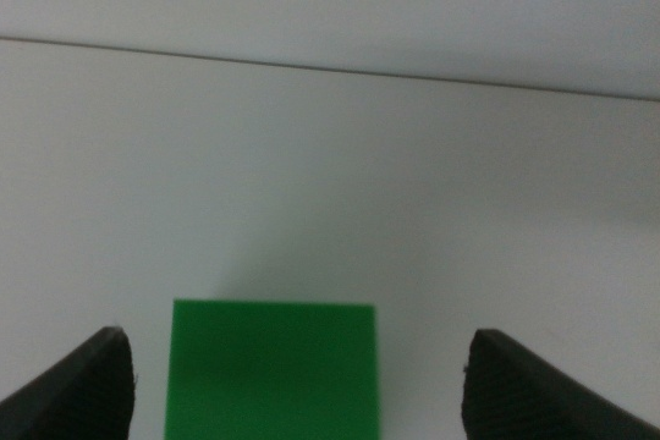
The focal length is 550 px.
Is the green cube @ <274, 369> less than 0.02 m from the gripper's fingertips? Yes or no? No.
